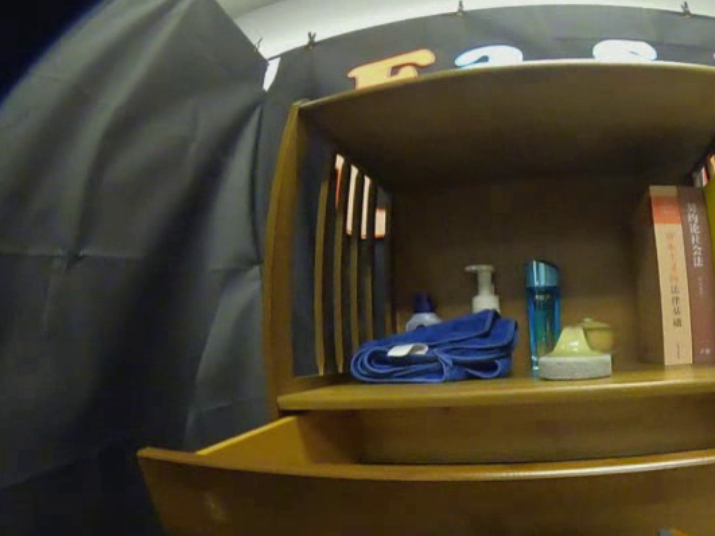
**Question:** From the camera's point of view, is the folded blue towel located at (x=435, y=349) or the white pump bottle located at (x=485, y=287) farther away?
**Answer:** The white pump bottle.

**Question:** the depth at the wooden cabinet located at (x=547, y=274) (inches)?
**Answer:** Approximately 25.4 inches.

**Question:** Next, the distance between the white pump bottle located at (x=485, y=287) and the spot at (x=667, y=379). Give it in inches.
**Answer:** Approximately 16.5 inches.

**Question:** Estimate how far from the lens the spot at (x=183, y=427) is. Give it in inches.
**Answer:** Approximately 38.6 inches.

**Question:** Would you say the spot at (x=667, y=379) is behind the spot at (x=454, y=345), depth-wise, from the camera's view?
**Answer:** No.

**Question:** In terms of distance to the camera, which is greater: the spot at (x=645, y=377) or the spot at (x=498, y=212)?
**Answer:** The spot at (x=498, y=212).

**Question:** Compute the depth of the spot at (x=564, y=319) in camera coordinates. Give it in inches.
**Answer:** Approximately 26.4 inches.

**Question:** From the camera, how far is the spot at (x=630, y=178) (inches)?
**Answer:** Approximately 27.0 inches.

